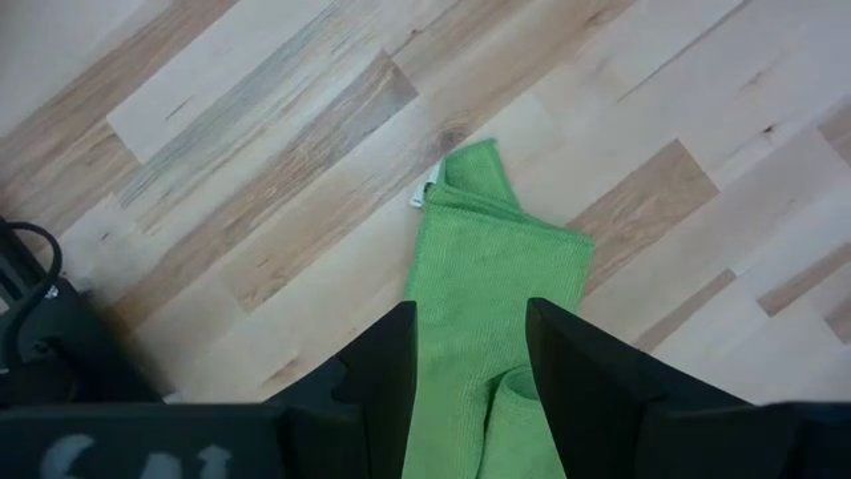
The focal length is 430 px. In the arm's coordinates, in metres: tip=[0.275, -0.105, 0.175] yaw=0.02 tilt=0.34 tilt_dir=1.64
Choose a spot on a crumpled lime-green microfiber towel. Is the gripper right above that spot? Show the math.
Crumpled lime-green microfiber towel: at (486, 293)
Where the gripper would land: (450, 270)
Offset right in the picture ≈ 0.022 m
Offset up in the picture ≈ -0.014 m
Picture right, in the arm's axes = (cos(yaw), sin(yaw)) = (cos(0.02), sin(0.02)) = (1.000, 0.020)
Picture up, in the arm's axes = (-sin(yaw), cos(yaw)) = (-0.020, 1.000)
Move = offset right · picture right + offset up · picture up = 0.022 · (1.000, 0.020) + (-0.014) · (-0.020, 1.000) = (0.022, -0.014) m
Target = tip + move = (0.275, -0.105) + (0.022, -0.014) = (0.297, -0.119) m
Length of the move = √(0.022² + (-0.014)²) = 0.026 m
Lined up (within 0.02 m)? 0.026 ≥ 0.02, so no
